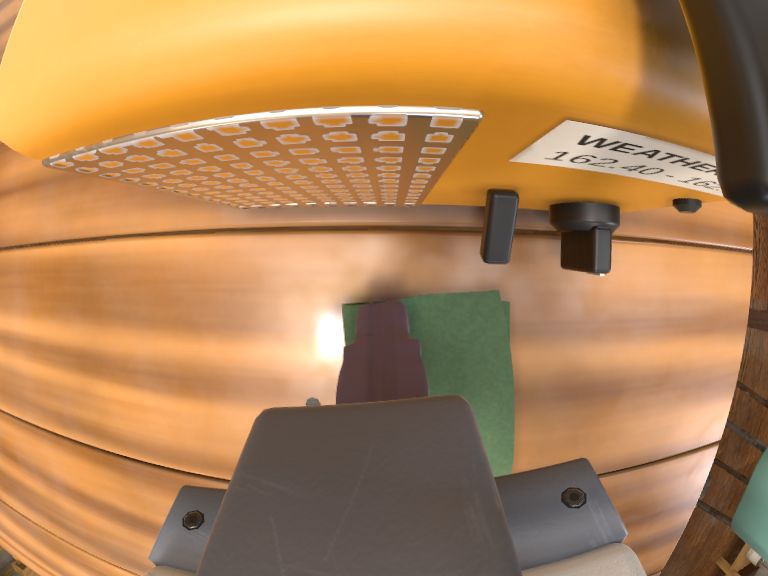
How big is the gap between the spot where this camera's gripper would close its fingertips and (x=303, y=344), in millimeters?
43

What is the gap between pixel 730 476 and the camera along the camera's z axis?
1.02 meters

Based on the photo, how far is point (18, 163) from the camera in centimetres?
16.8

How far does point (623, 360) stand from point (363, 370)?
0.16 meters

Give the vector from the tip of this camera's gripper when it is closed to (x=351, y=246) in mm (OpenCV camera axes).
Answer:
(-15, -34, 4)

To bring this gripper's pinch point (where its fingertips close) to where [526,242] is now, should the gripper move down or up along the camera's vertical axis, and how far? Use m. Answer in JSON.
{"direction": "up", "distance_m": 0.037}

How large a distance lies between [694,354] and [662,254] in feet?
0.25

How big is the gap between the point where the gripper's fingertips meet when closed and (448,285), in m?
0.04

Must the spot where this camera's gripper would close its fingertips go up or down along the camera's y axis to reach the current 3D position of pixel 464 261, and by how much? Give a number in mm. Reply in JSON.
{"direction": "up", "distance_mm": 27}

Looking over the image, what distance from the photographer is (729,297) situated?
171 millimetres

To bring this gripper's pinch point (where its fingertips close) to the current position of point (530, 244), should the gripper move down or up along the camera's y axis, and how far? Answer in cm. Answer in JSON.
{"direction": "up", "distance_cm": 3.6}

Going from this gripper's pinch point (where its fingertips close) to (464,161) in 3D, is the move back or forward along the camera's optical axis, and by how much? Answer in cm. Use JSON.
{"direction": "back", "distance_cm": 9.2}

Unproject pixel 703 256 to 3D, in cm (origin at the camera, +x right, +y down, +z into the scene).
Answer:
(20.3, -2.0, 16.8)

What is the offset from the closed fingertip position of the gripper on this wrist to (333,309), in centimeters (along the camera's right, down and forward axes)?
(-2.4, -0.4, 0.7)

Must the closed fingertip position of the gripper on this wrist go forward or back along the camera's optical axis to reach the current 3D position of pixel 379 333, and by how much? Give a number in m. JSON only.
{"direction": "back", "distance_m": 0.032}

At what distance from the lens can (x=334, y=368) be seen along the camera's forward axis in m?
0.18

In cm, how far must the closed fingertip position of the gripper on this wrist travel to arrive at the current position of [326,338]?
3.1

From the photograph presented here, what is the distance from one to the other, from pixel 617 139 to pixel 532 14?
0.03 m

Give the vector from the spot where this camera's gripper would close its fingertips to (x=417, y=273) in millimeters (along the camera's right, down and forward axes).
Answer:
(16, -21, 5)

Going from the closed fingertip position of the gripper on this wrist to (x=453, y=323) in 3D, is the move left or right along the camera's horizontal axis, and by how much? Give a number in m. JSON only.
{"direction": "right", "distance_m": 0.034}
